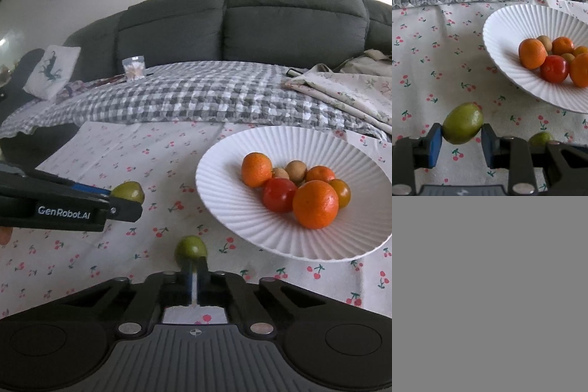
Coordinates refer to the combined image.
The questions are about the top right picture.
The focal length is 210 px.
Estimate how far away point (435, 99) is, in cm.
22.7
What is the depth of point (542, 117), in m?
0.221
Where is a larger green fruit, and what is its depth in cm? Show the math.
Pixel: (463, 127)
Edge pixels: (446, 140), (479, 107)
Apparent span = sqrt((479 - 446)^2 + (140 - 107)^2) = 47 px
Actual span: about 3.4 cm
Distance = focal length * actual span / apparent span = 210 * 3.4 / 47 = 15.2 cm
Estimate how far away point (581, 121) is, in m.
0.216
